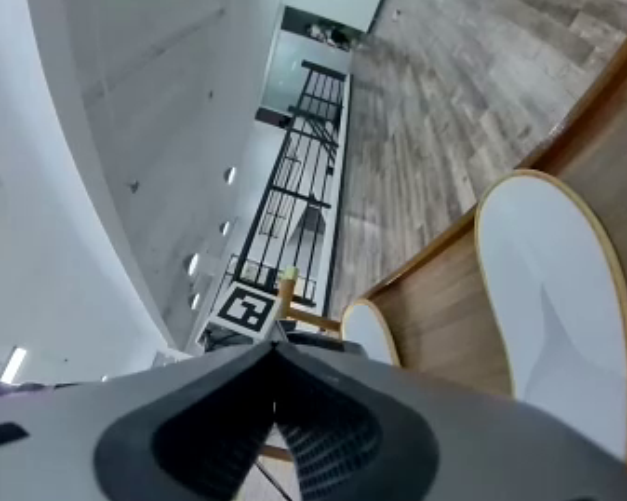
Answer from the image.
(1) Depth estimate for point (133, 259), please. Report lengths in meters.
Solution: 2.743 meters
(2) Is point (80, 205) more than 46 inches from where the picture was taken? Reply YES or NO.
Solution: YES
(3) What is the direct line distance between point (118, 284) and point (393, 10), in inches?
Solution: 227.2 inches
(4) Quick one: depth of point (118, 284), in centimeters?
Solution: 318.9 centimeters
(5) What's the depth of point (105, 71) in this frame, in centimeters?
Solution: 228.2 centimeters
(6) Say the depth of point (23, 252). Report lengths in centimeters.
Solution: 225.7 centimeters
